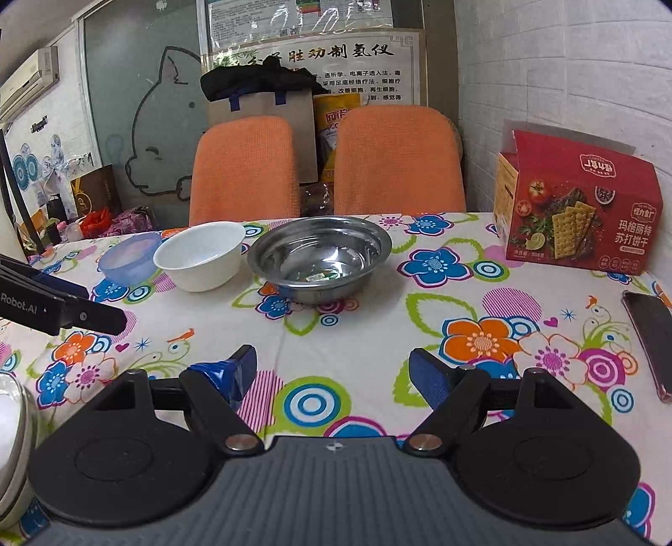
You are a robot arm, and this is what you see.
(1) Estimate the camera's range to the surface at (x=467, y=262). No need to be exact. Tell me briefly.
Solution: Estimated at 35 cm.
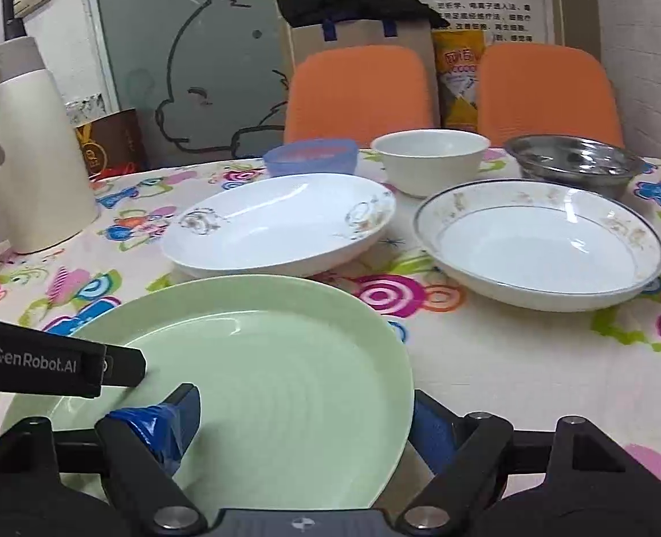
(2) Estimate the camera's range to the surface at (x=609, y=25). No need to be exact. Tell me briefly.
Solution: Estimated at 97 cm.
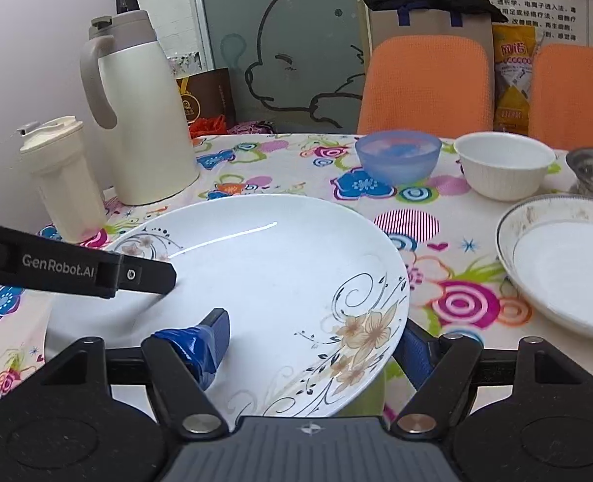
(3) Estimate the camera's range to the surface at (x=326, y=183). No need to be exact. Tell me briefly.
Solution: Estimated at 44 cm.
